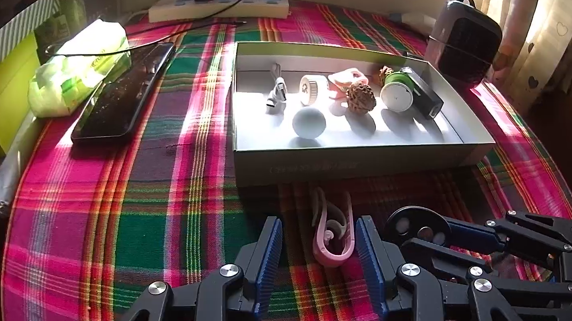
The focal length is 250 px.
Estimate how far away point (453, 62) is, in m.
0.310
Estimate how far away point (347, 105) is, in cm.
23.7
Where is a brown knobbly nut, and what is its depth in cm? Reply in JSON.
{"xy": [360, 98], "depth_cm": 21.4}
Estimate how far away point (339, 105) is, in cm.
23.5
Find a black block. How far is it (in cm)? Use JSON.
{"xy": [425, 94], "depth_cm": 24.5}
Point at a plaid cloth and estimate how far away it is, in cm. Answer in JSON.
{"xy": [119, 208], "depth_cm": 12.5}
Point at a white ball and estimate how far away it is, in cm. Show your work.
Position in the image: (308, 124)
Edges: (292, 123), (326, 123)
Size in pixels = 326 - 292 = 34 px
Actual size ≈ 2.6 cm
Distance = focal length * actual size / size in pixels = 250 * 2.6 / 34 = 19.1 cm
